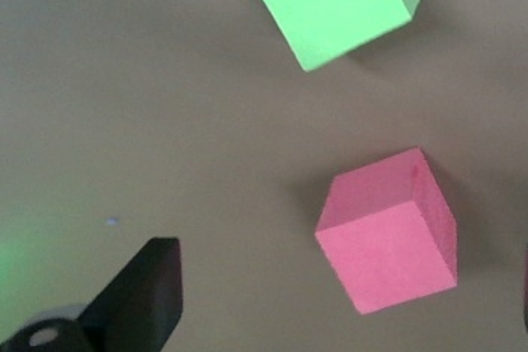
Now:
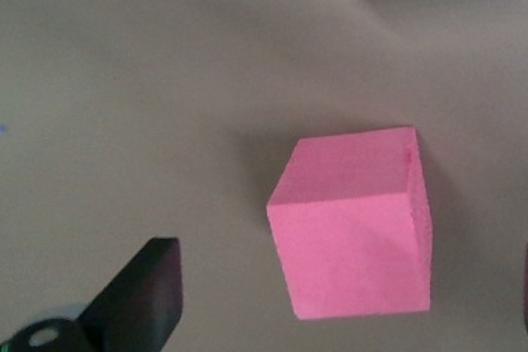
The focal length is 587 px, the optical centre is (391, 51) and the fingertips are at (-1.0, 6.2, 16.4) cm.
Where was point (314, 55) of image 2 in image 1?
[328, 110]
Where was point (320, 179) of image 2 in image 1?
[352, 203]
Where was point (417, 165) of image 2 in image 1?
[426, 176]
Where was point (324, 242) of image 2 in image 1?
[364, 250]
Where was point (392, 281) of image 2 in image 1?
[423, 269]
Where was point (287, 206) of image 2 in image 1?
[330, 229]
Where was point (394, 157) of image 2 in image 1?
[404, 175]
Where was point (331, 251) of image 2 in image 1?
[371, 256]
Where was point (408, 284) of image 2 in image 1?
[436, 269]
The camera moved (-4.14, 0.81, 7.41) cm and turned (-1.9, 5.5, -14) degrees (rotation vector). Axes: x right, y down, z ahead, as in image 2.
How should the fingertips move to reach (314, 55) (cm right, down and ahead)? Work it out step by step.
Same point in image 1: (328, 110)
Lens distortion: small
Without the rotation = (328, 110) rotated by (1.9, -5.5, 14) degrees = (261, 67)
Disparity in x = 261 - 314 = -53 px
Pixels from centre = 261 - 391 = -130 px
Depth = (focal length * move right - pixels from centre * move ahead) / disparity = (587 * (-4.14) - (-130) * 7.41) / (-53) = (-2430.18 - (-963.3)) / (-53) = -1466.88 / (-53) = 27.7 cm
Right of the camera = (x - centre x) * depth / focal length = (314 - 391) * 27.7 / 587 = -3.6 cm
Down from the camera = (y - centre y) * depth / focal length = (55 - 51) * 27.7 / 587 = 0.2 cm
Offset = (right, down, depth) - fingertips = (-3.6, 0.2, 27.7) - (-1.0, 6.2, 16.4) = (-2.6, -6.0, 11.3) cm
Between the fingers? no
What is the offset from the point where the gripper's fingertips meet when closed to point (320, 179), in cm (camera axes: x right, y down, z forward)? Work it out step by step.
Same point in image 1: (352, 203)
Lens distortion: small
Without the rotation = (352, 203) rotated by (1.9, -5.5, 14) degrees = (262, 164)
Disparity in x = 262 - 320 = -58 px
Pixels from centre = 262 - 391 = -129 px
Depth = (focal length * move right - pixels from centre * move ahead) / disparity = (587 * (-4.14) - (-129) * 7.41) / (-58) = (-2430.18 - (-955.89)) / (-58) = -1474.29 / (-58) = 25.4 cm
Right of the camera = (x - centre x) * depth / focal length = (320 - 391) * 25.4 / 587 = -3.1 cm
Down from the camera = (y - centre y) * depth / focal length = (179 - 51) * 25.4 / 587 = 5.5 cm
Offset = (right, down, depth) - fingertips = (-3.1, 5.5, 25.4) - (-1.0, 6.2, 16.4) = (-2.1, -0.7, 9.0) cm
Between the fingers? no
